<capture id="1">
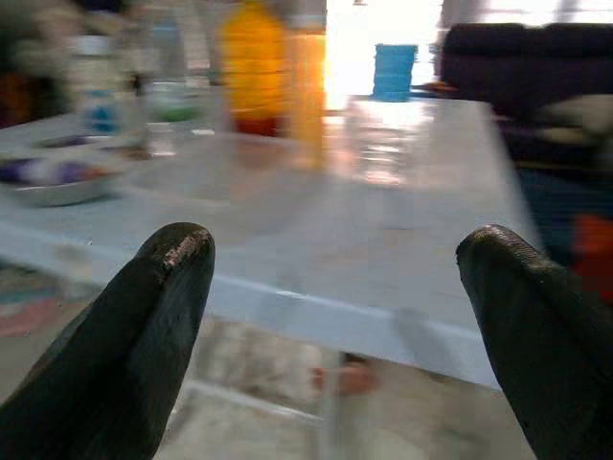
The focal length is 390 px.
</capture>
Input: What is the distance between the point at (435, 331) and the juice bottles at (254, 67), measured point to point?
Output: 327 mm
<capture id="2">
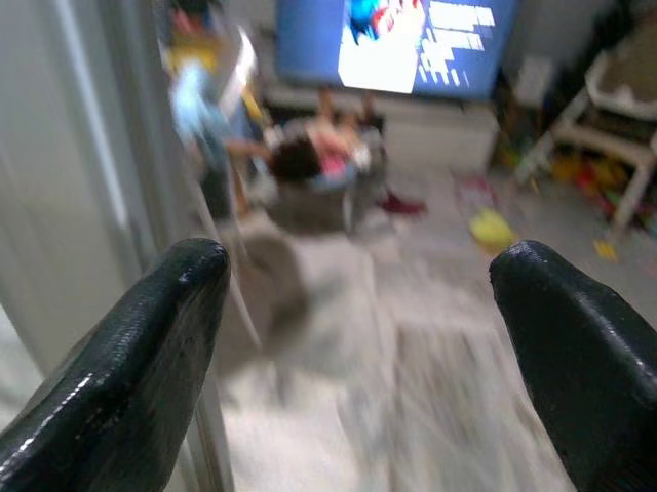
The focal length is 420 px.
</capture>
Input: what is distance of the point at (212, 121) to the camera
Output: 743 mm
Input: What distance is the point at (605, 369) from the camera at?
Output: 67 mm
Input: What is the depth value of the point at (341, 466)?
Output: 851 mm
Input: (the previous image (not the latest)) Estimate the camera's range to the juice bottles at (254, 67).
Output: 416 mm
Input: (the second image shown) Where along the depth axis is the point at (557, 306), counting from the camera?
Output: 77 mm
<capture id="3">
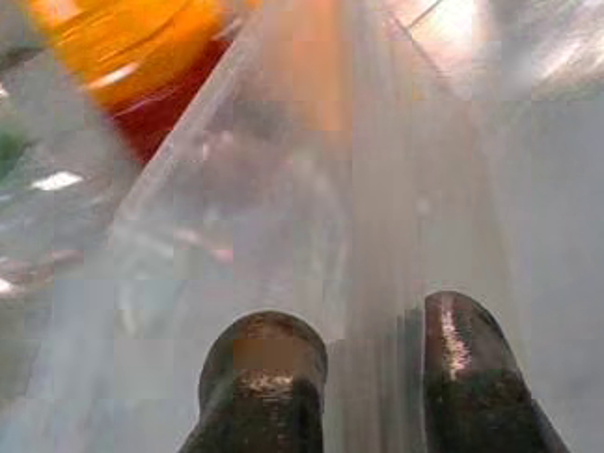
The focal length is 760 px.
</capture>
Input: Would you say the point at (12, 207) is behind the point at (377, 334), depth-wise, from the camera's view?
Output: Yes
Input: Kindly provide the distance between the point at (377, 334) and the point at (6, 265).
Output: 261 mm
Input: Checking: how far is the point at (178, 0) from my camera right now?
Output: 264 mm
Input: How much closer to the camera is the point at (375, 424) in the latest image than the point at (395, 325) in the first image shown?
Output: 144 mm
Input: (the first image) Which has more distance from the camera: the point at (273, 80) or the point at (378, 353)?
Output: The point at (273, 80)
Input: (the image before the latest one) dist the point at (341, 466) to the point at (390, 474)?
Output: 102 mm
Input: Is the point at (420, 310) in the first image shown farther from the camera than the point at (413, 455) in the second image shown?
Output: No
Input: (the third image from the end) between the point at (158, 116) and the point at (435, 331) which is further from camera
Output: The point at (158, 116)
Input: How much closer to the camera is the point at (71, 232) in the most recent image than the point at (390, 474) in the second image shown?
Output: 520 mm
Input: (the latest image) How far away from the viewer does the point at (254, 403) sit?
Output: 70 mm
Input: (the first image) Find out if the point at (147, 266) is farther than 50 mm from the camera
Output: Yes
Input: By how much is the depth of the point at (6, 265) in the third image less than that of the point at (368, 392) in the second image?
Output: 679 mm
